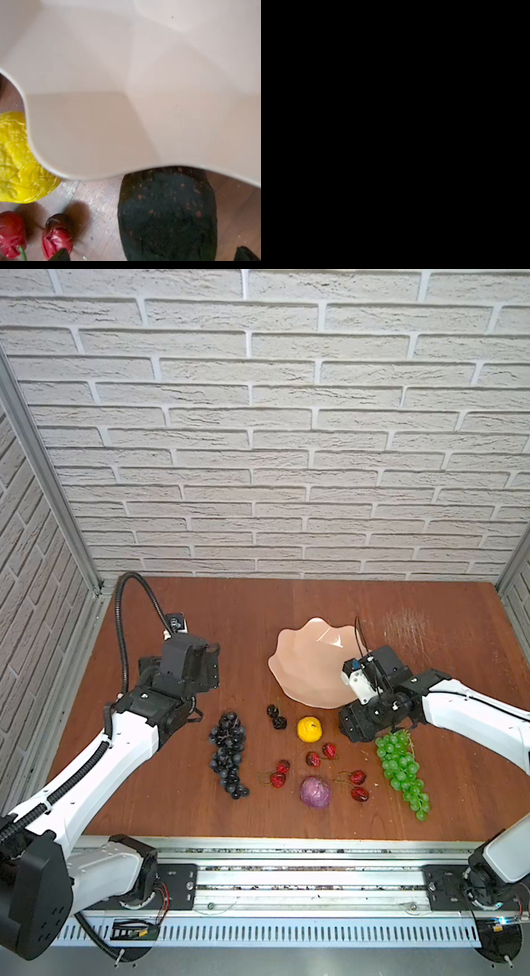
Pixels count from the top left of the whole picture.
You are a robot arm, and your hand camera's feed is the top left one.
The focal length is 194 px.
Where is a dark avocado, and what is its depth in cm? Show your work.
Location: (168, 236)
Edges: (122, 245), (217, 238)
Span in the image = sqrt((217 - 122)**2 + (245 - 238)**2) = 95 px
True span ~ 4.3 cm
Distance from the camera = focal length * true span / span in the image = 194 * 4.3 / 95 = 8.8 cm
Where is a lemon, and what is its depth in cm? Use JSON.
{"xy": [2, 164], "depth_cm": 10.2}
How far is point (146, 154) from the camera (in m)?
0.085
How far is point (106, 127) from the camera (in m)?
0.095
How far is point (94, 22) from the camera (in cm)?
11.9
